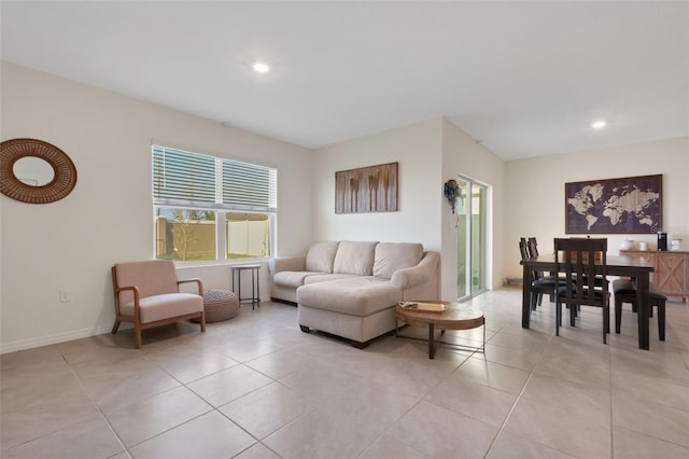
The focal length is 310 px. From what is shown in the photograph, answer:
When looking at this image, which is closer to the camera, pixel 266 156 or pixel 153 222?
pixel 153 222

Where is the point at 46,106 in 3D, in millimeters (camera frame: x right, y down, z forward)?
(-2938, -1217, 3053)

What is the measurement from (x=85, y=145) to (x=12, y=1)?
143cm

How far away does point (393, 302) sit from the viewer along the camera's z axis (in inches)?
127

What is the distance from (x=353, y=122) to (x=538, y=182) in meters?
4.27

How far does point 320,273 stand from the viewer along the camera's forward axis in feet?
15.9

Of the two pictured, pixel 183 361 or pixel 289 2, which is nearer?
pixel 289 2

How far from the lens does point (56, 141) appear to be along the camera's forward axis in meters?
3.11

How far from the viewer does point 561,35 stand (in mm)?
2428

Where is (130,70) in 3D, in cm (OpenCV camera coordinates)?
(-205, -153, 297)

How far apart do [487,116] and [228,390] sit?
424 cm

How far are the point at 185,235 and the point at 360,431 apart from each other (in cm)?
347

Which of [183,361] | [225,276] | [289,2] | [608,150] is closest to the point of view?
[289,2]

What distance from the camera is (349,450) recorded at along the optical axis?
1.54 meters

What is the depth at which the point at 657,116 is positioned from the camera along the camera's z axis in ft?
13.5

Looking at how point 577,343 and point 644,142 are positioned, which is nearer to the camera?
point 577,343

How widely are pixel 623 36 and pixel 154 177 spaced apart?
484 cm

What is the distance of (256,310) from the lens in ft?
14.4

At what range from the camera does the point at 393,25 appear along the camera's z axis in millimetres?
2324

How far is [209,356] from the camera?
9.04ft

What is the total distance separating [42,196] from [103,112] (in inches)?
42.4

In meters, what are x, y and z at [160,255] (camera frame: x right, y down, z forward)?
(-2.33, 0.33, 3.92)

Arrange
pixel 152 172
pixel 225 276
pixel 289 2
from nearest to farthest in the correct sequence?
pixel 289 2
pixel 152 172
pixel 225 276
